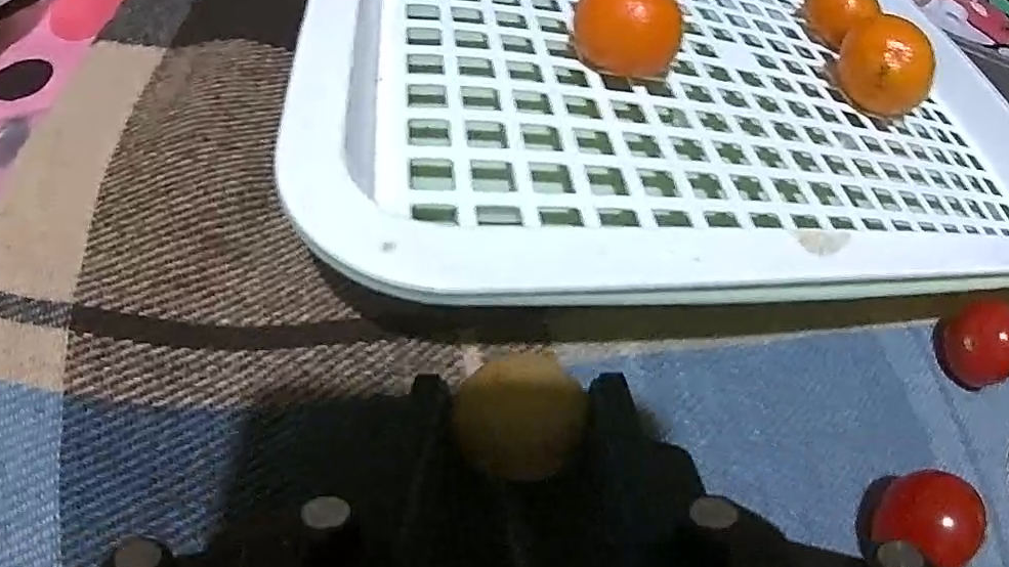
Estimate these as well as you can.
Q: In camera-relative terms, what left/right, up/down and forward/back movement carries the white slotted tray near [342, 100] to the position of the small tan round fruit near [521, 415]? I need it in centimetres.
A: Right 3.9cm, down 6.2cm and back 2.2cm.
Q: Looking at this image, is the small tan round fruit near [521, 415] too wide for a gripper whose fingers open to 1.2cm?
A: Yes.
